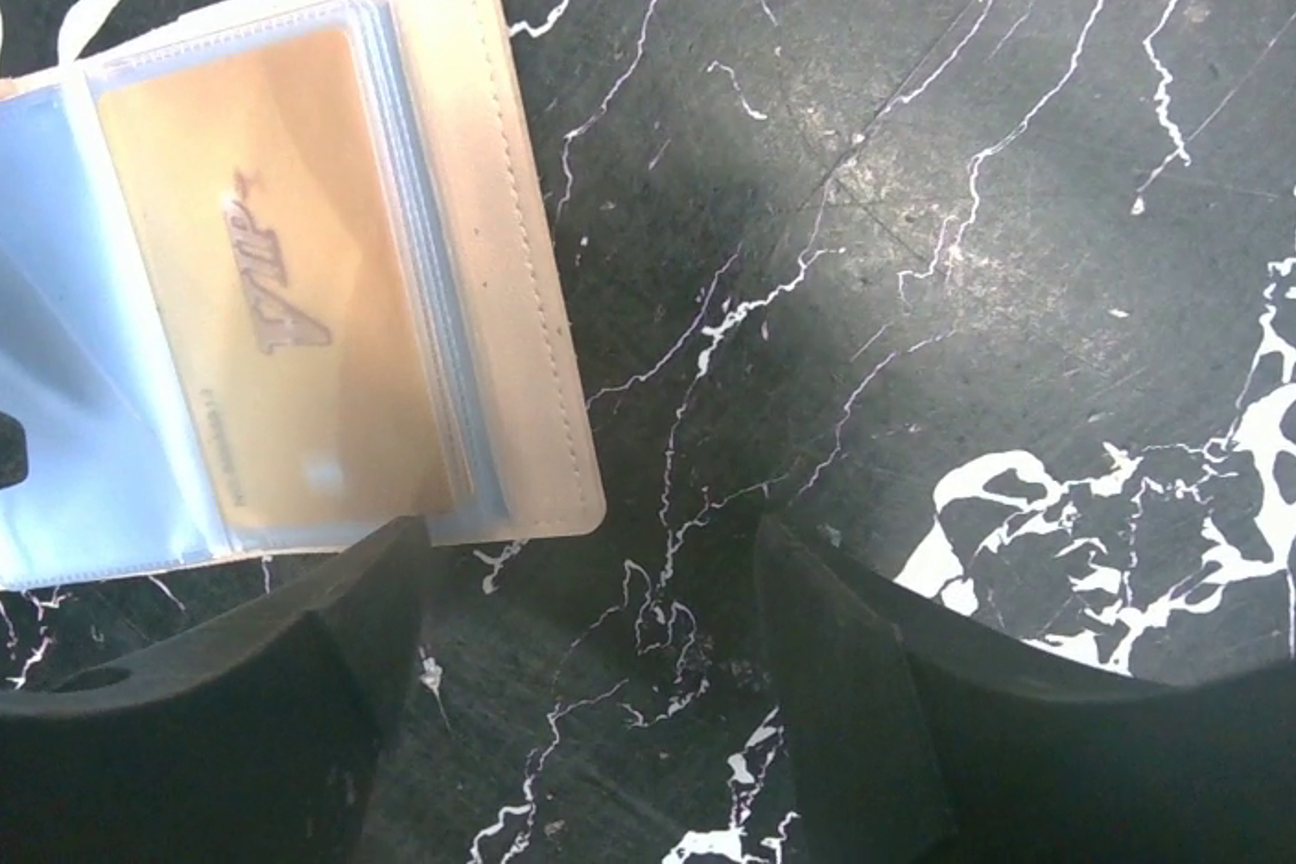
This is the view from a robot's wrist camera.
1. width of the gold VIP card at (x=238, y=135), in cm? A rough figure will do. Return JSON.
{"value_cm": 5}
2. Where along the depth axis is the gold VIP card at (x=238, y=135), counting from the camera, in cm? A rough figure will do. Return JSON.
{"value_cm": 15}
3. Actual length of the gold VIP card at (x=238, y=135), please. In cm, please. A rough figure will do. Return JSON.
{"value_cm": 9}
